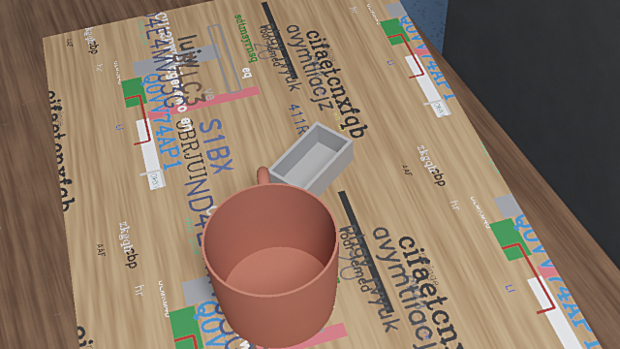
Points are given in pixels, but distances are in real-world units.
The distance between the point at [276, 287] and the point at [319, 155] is 14.1 centimetres.
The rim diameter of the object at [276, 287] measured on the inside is 9.4 centimetres.
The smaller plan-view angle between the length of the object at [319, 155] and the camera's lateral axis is 53°.
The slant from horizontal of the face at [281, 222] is 87°.
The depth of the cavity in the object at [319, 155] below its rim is 2.3 centimetres.
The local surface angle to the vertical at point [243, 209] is 1°.
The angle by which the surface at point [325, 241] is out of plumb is 2°.
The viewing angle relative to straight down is 39°.
